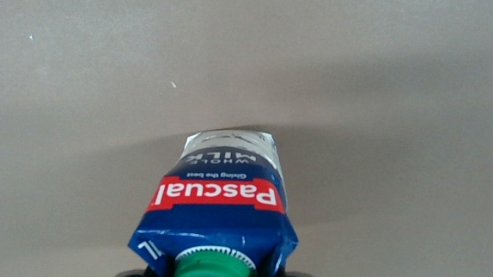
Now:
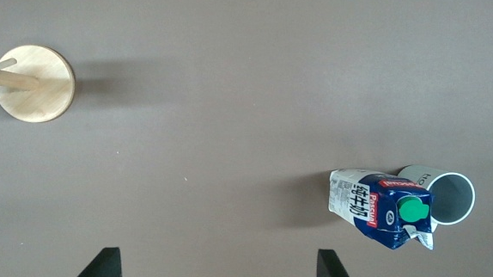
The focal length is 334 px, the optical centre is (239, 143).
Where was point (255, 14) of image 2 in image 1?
out of view
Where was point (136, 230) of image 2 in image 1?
[89, 184]
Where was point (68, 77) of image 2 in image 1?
out of view
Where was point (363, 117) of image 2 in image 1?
out of view
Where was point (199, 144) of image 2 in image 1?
[195, 0]
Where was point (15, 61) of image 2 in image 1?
out of view
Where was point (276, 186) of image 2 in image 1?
[357, 85]
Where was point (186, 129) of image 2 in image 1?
out of view
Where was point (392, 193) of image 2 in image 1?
out of view
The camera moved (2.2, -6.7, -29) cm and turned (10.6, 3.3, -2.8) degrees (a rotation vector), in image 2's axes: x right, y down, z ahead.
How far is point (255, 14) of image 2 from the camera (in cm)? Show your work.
Same point in image 1: out of view, so can't triangulate
Estimated depth: about 55.6 cm
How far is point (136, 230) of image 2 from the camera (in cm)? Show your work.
Same point in image 1: (89, 184)
Lens distortion: small
Corrected for the turn = (89, 184) rotated by (-10.6, -3.3, 2.8) degrees = (55, 243)
Parallax in x = 55 - 136 = -81 px
Pixels from centre = 55 - 239 = -184 px
Depth = (focal length * move right - pixels from centre * move ahead) / parallax = (334 * 2.2 - (-184) * (-29)) / (-81) = (734.8 - 5336) / (-81) = -4601.2 / (-81) = 56.8 cm
